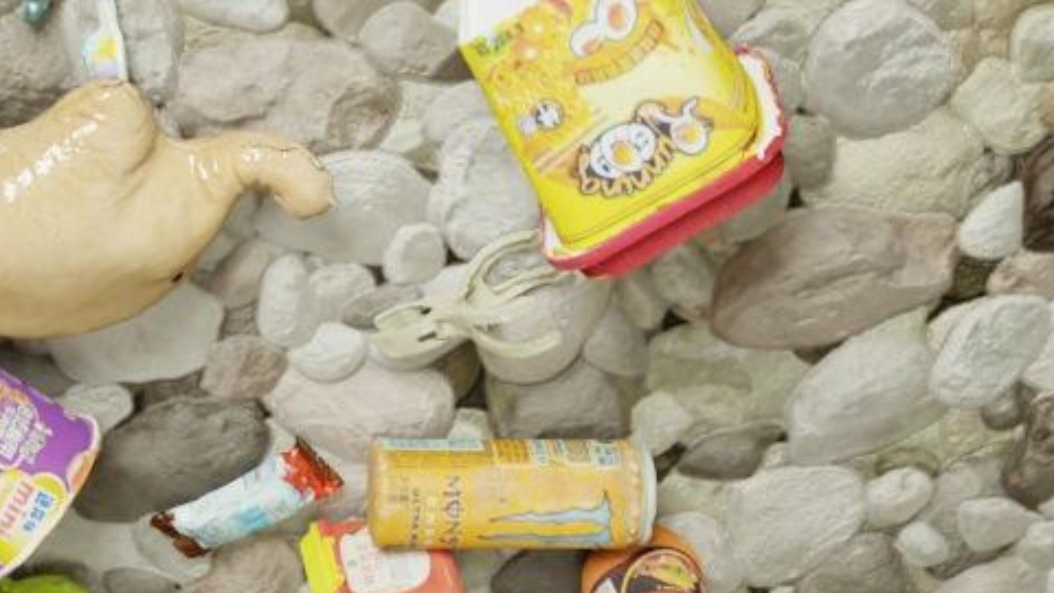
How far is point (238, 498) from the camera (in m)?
1.070
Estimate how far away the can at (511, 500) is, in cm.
106.0
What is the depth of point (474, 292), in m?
0.974
